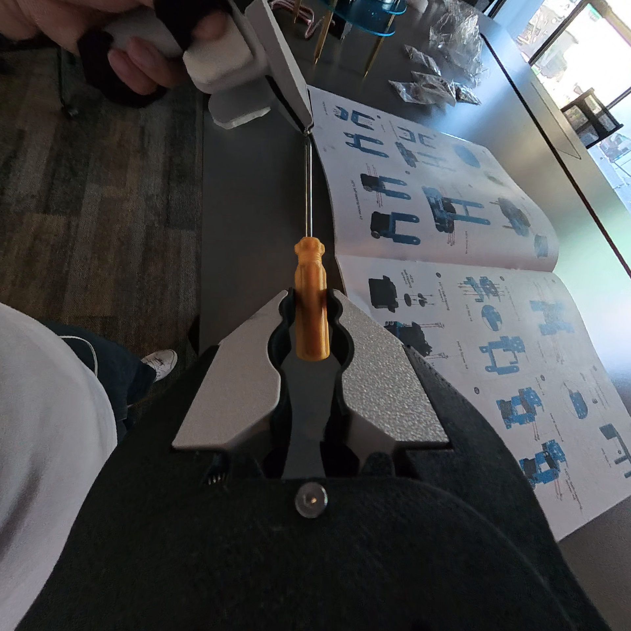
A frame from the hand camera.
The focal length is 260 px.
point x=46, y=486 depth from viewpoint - 17.2 centimeters.
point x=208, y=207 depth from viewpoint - 17.5 centimeters.
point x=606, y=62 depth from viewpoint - 269.0 centimeters.
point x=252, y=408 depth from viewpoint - 7.2 centimeters.
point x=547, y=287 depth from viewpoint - 28.6 centimeters.
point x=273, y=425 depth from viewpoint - 7.0 centimeters.
